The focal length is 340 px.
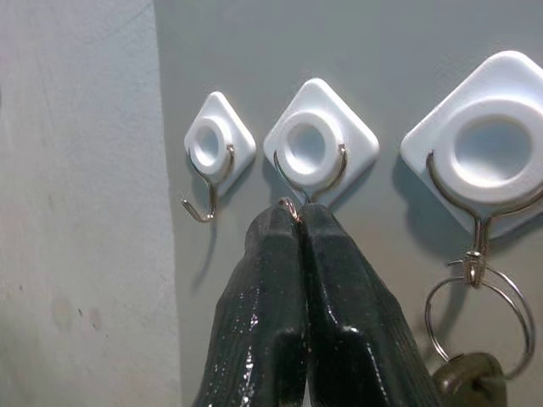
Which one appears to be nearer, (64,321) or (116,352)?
(116,352)

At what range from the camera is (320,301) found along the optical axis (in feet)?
0.202

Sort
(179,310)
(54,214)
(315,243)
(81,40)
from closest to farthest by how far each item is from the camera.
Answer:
(315,243) → (179,310) → (81,40) → (54,214)

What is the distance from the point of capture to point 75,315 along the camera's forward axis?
37.0cm

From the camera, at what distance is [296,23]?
13.6 centimetres

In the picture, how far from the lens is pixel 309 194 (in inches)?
5.31

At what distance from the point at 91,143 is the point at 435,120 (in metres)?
0.261

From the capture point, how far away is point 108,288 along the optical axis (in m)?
0.298

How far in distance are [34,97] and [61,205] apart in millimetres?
117

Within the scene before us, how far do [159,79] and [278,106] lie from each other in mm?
95

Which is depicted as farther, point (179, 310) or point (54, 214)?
point (54, 214)

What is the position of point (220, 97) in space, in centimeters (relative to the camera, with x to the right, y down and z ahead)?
(-2.5, -5.0, 17.0)

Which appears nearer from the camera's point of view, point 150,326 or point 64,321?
point 150,326

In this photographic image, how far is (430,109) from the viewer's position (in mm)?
106

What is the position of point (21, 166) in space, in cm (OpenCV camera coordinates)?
(-30.9, -4.0, 42.4)

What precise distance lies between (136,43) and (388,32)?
17.1cm

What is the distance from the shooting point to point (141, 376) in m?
0.280

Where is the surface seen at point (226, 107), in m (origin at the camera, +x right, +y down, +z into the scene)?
(-0.022, -0.045, 0.166)

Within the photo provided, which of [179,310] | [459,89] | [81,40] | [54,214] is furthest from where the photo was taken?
[54,214]

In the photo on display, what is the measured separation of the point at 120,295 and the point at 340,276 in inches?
10.41

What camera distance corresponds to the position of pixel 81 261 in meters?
0.333

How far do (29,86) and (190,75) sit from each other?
27.9cm

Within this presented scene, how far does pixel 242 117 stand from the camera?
16.3 centimetres
